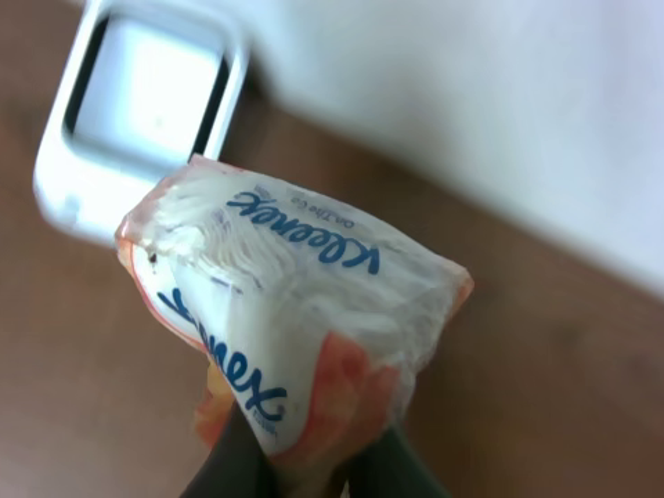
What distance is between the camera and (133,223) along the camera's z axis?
0.089 metres

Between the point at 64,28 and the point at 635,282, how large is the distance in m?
0.507

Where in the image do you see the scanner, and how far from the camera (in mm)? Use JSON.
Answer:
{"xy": [139, 118], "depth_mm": 226}

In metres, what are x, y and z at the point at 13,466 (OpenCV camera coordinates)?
(-0.173, 0.119, 0.228)

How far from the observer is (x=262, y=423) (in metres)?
0.065

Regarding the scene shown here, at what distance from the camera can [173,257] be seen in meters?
0.081

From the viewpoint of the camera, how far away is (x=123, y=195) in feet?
0.743

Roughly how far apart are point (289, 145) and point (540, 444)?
0.944 feet

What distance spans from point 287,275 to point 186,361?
0.225 metres

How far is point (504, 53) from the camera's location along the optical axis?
25.7 centimetres

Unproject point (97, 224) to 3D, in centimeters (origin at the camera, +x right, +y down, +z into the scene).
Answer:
(-13.5, -1.4, 24.7)

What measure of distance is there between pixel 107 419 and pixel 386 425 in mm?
240

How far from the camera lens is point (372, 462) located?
62mm

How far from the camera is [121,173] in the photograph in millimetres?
222

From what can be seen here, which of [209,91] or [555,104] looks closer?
[209,91]

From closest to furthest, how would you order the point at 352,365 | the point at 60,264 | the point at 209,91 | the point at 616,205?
the point at 352,365
the point at 209,91
the point at 60,264
the point at 616,205

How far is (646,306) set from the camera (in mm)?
413

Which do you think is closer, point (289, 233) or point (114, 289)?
point (289, 233)
